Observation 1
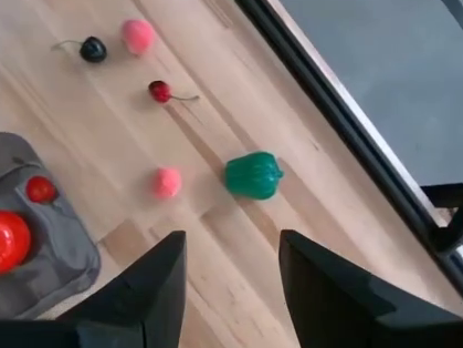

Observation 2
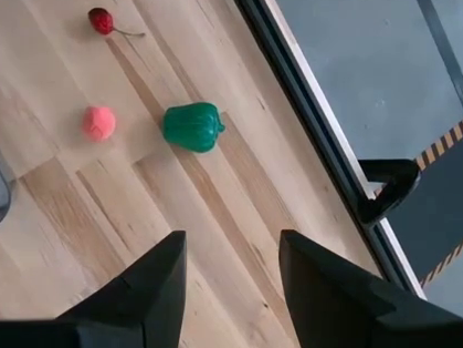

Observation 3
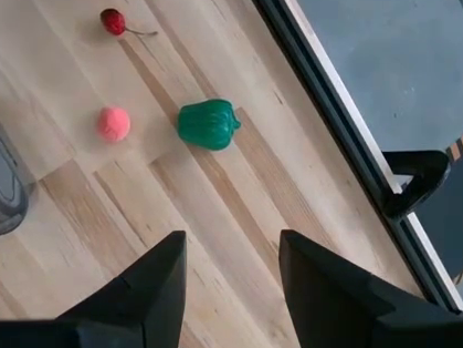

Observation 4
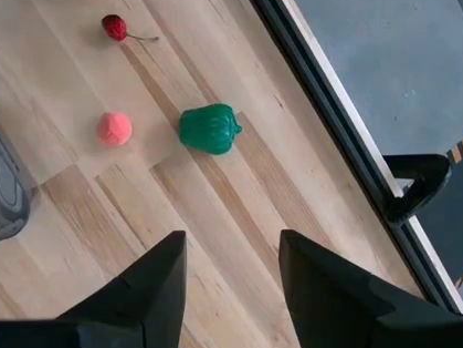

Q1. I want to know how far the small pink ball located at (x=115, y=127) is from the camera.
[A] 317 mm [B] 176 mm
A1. A

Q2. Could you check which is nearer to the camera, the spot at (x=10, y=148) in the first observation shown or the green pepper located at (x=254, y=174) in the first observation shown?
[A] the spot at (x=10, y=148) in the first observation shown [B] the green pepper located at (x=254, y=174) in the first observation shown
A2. A

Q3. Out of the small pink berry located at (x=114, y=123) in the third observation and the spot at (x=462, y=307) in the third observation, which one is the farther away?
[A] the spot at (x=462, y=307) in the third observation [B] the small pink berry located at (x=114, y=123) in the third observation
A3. A

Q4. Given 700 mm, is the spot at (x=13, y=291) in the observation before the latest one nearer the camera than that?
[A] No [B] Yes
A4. B

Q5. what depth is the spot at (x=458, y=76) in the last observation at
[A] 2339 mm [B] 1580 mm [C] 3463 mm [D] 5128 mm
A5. B

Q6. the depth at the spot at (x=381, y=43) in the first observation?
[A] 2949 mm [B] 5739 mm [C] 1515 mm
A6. C

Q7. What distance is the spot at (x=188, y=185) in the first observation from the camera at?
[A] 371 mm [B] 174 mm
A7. A

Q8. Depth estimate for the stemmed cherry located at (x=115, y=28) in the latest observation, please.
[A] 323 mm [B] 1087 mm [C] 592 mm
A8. A

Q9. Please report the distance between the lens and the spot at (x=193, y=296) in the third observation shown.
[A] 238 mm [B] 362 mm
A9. B

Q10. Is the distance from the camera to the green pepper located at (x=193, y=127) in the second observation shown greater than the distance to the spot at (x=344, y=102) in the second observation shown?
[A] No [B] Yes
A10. A

